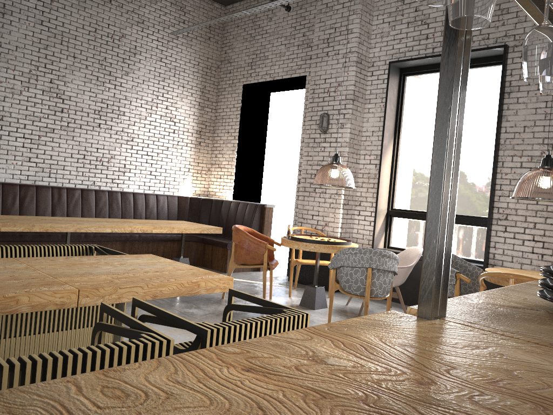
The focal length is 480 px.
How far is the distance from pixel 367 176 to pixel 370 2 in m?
2.55

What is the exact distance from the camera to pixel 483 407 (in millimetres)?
660

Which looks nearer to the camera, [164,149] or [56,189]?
[56,189]

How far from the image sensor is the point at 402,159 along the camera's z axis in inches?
274

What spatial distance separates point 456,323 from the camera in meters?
1.14

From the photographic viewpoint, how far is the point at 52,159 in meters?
7.43

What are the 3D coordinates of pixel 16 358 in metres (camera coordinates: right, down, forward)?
(-1.78, 1.10, 3.28)

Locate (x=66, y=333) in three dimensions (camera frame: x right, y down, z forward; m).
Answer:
(-1.54, 0.99, 3.51)

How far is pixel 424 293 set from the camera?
1.17 metres

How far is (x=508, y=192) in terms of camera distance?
5.64 metres

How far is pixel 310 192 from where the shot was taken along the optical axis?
7.30 m

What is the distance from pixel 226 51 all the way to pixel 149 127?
89.3 inches

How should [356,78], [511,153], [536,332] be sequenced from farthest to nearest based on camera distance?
[356,78]
[511,153]
[536,332]

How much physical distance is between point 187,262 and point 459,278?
13.4 ft

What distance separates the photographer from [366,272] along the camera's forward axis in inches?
173

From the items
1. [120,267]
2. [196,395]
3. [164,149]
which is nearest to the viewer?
[196,395]

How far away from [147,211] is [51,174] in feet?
5.23

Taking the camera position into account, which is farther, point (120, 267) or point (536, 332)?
point (120, 267)

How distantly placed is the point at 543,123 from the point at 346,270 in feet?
9.74

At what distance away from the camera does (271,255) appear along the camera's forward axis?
600cm

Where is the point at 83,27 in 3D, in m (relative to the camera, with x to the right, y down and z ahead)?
(-3.07, -2.72, 7.64)

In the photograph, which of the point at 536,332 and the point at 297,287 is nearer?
the point at 536,332

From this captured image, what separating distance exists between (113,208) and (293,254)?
126 inches
